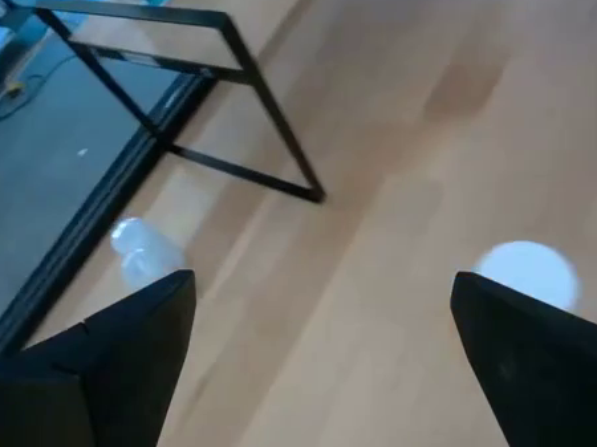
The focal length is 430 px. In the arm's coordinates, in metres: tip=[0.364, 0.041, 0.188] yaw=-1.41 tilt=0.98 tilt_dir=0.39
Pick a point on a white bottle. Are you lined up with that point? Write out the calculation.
White bottle: at (151, 256)
Where the gripper would land, going straight down: (402, 424)
Offset right in the picture ≈ -0.167 m
Offset up in the picture ≈ 0.119 m
Picture right, in the arm's axes = (cos(yaw), sin(yaw)) = (cos(-1.41), sin(-1.41)) = (0.160, -0.987)
Picture up, in the arm's axes = (-sin(yaw), cos(yaw)) = (0.987, 0.160)
Move = offset right × picture right + offset up × picture up = -0.167 × (0.160, -0.987) + 0.119 × (0.987, 0.160) = (0.091, 0.184) m
Target = tip + move = (0.364, 0.041) + (0.091, 0.184) = (0.455, 0.225) m
Length of the move = √(0.091² + 0.184²) = 0.205 m
Lined up (within 0.02 m)? 0.205 ≥ 0.02, so no
